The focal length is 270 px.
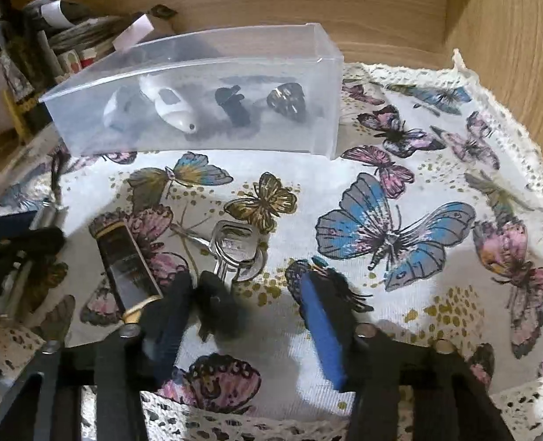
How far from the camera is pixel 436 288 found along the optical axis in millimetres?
97

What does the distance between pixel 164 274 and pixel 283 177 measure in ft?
0.32

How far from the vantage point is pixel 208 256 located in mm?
139

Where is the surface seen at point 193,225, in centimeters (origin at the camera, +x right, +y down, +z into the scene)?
(-4.5, 0.3, 15.3)

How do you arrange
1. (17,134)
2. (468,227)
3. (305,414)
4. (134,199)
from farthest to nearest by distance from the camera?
(17,134) > (134,199) > (468,227) > (305,414)

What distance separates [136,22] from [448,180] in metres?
0.41

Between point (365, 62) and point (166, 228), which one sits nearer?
point (166, 228)

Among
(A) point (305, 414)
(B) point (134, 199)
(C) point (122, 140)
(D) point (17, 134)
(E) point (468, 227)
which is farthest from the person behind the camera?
(D) point (17, 134)

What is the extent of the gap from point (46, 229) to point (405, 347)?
0.653 feet

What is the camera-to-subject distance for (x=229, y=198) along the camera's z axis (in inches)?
6.51

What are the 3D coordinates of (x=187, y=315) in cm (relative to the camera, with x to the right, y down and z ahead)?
(-3.2, 3.7, 9.8)

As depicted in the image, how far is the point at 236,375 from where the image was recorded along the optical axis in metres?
0.10

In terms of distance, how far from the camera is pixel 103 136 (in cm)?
19.6

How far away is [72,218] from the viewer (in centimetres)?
16.1

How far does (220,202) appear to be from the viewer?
0.537 feet

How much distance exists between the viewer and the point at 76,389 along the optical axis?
0.05 meters

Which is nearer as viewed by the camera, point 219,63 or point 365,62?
point 219,63

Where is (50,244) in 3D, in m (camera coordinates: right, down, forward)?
(-0.143, 0.017, 0.134)

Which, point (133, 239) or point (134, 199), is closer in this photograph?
point (133, 239)

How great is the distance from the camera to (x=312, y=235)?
0.15m

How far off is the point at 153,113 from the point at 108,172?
0.06 meters

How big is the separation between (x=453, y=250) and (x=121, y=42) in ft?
1.45

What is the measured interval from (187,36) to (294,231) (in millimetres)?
267
